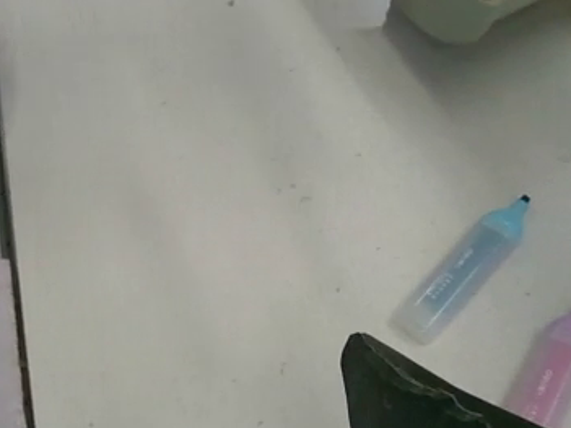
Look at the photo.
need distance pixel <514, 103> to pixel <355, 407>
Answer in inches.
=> about 13.0 in
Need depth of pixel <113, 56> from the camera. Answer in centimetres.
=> about 52.5 cm
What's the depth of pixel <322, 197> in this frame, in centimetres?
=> about 41.4 cm
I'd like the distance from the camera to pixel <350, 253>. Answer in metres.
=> about 0.390 m
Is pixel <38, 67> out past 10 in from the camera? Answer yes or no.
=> yes
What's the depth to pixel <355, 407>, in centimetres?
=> about 13.9 cm
